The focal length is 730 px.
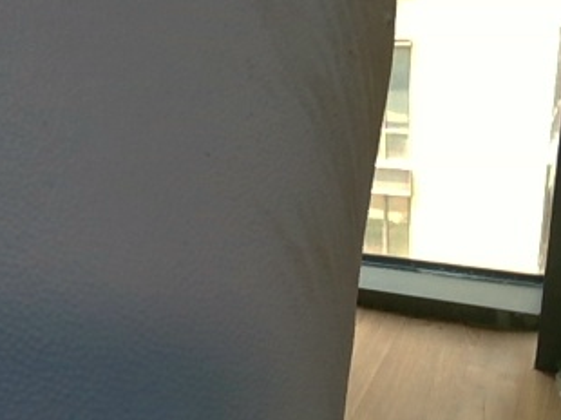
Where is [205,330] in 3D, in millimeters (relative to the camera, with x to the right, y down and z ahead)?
(-7, 11, 64)

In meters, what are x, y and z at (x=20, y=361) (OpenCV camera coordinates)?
(-0.022, 0.013, 0.060)

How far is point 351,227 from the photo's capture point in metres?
0.078

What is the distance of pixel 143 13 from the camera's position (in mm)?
67

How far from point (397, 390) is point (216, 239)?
88.9 centimetres

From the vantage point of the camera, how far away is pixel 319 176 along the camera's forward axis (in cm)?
7.2

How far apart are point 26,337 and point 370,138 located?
0.137ft

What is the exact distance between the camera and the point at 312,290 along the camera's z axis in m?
0.071

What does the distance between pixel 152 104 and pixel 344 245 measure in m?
0.025

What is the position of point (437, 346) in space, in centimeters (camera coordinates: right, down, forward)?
(21.6, 19.0, 100.9)

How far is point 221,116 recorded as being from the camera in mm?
68

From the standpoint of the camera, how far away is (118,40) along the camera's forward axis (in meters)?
0.066

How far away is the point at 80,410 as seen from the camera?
60 millimetres

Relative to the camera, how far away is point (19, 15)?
0.210 feet

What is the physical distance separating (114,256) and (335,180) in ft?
0.079

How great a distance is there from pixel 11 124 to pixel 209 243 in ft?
0.067

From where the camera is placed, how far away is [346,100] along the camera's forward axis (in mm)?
75
